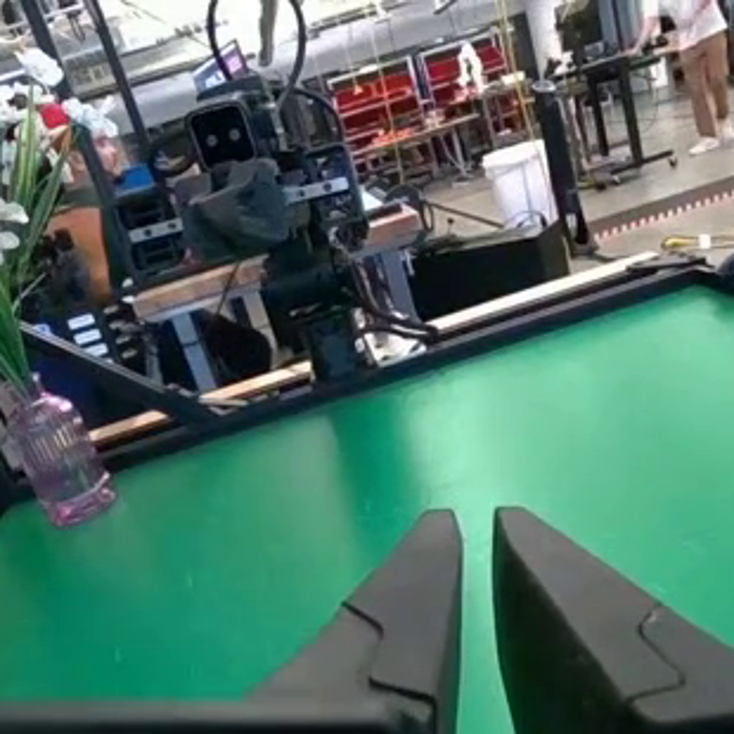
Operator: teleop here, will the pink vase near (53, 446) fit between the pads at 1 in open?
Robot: No
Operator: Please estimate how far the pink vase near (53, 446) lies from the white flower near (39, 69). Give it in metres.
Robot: Roughly 0.315 m in a straight line.
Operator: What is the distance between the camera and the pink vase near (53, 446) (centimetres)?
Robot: Looks like 63.8 cm.
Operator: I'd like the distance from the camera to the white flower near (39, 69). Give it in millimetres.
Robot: 639 mm from the camera.
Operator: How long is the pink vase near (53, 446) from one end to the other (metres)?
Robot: My estimate is 0.111 m.
